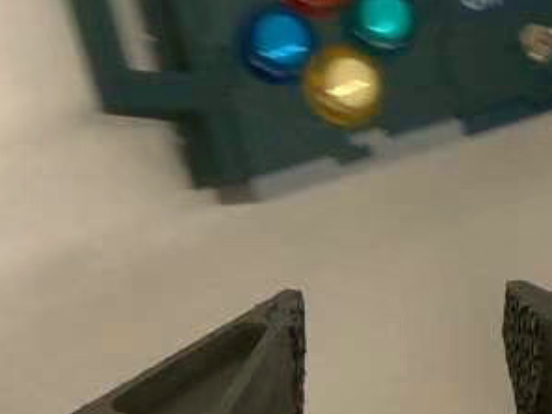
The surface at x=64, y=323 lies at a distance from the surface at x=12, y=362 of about 2.8 cm.
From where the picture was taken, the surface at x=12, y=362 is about 38.0 cm away.
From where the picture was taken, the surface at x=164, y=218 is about 39.7 cm away.
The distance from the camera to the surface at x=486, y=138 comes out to 45.0 cm.
